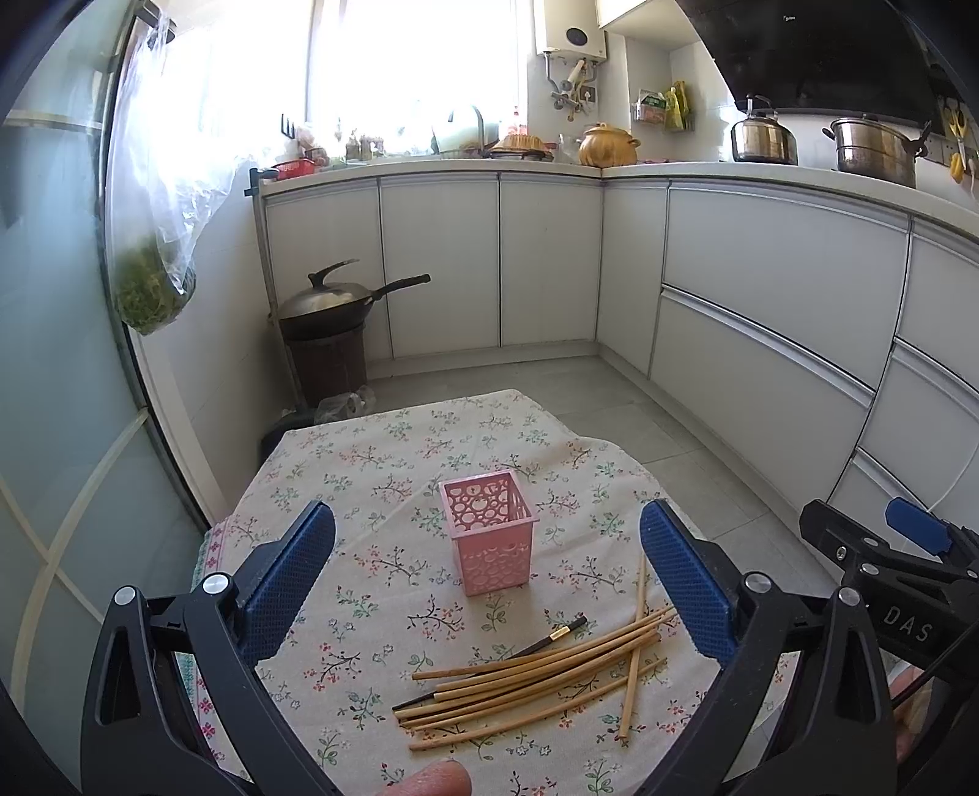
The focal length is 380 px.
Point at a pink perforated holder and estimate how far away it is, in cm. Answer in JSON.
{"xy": [494, 548], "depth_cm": 31.8}
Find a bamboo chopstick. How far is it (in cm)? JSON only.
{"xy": [617, 684], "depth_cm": 24.7}
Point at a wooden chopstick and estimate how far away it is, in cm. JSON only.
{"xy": [552, 684], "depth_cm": 24.9}
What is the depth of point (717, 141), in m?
1.098
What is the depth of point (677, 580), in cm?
8.6
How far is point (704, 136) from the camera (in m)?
1.150
